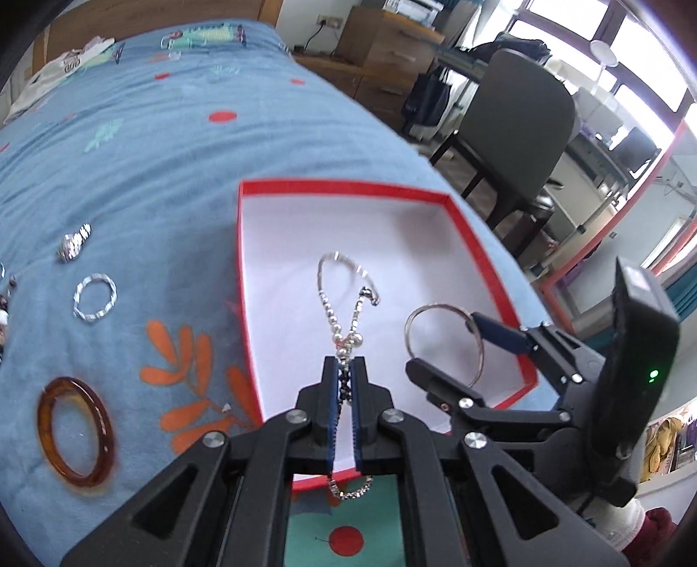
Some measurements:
(1) Report the point-to-point distance between point x=417, y=165 and point x=559, y=402. Answer in cm.
Solution: 36.2 cm.
(2) closer one? point x=276, y=163 / point x=536, y=101
Solution: Point x=276, y=163.
(3) Estimate the true distance between point x=210, y=184 and point x=333, y=276. Answer in cm.
Solution: 15.1 cm.
(4) Is it the case that point x=333, y=276 is closer to the camera than point x=559, y=402? True or false?
Solution: False.
(5) What's the distance between point x=418, y=248 and point x=536, y=101 (cm)?
Solution: 75.8 cm.
(6) the depth at point x=417, y=165 (cm)?
Solution: 36.3 cm.
(7) Point x=210, y=184 — depth (cm)?
Solution: 21.7 cm.
(8) what is distance of point x=418, y=248 to the camera
Answer in cm.
Solution: 23.8 cm.
